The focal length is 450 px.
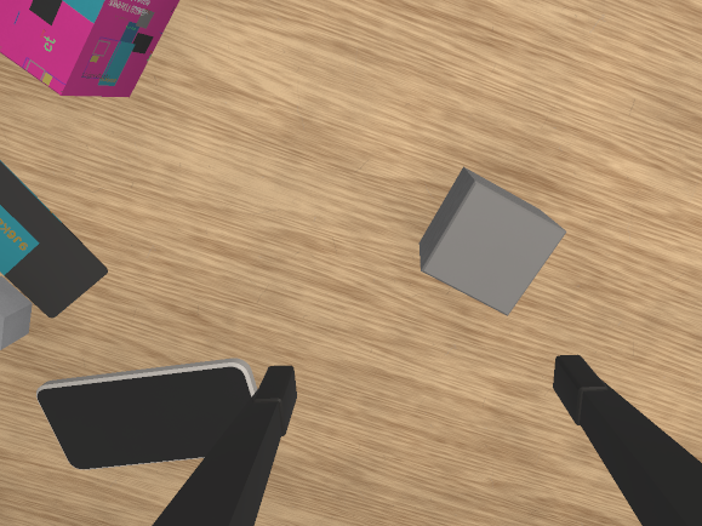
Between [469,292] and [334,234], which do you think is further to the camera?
[334,234]

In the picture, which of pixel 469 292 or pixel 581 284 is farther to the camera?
pixel 581 284

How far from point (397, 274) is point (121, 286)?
162 mm

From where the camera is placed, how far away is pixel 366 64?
0.221 metres

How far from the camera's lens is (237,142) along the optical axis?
242 millimetres

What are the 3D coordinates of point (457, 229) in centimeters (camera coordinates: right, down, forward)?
(4.7, -1.5, 19.5)

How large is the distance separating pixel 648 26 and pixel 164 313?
29.6 cm

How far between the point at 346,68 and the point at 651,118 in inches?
5.96

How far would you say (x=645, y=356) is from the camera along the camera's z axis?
252 millimetres

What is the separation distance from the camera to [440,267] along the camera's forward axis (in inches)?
7.93

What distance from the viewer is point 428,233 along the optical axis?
23.2 centimetres

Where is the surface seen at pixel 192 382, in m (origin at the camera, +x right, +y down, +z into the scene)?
(-0.096, 0.073, 0.286)

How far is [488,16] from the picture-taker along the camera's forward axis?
0.207 meters

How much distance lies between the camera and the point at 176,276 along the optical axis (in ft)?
0.895

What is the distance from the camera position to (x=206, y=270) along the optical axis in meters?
0.269

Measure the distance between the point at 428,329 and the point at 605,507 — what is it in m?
0.181

